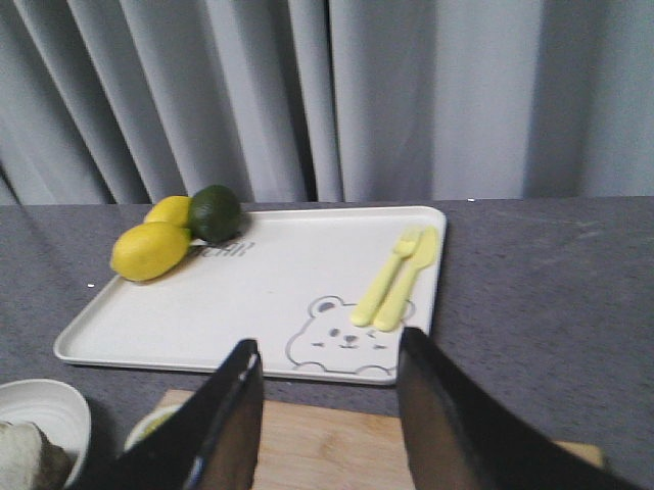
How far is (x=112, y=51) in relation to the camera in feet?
2.190

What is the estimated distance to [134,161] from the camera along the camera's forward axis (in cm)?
78.9

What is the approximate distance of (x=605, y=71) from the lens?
1.722ft

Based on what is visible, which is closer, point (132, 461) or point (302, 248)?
point (132, 461)

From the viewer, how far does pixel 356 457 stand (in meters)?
0.341

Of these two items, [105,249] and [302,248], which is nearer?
[302,248]

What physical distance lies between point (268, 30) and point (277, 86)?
0.215 feet

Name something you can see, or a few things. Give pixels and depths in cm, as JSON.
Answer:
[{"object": "cutting board", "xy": [337, 444], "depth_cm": 35.2}, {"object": "tray", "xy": [266, 287], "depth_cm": 54.3}]

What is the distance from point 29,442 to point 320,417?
207 millimetres

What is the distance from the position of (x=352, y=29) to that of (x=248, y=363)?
521mm

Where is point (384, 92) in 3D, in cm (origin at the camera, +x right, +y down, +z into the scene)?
(7.3, -16.9, 60.4)

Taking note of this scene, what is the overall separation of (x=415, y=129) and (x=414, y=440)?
56.4 cm

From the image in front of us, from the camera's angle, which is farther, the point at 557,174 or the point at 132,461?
the point at 557,174

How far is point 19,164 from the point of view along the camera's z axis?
82.6 cm

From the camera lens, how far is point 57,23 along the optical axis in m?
0.663

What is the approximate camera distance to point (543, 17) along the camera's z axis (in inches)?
19.69

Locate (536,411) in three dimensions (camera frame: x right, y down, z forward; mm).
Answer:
(153, 128, 364)

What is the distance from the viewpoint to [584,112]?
21.89 inches
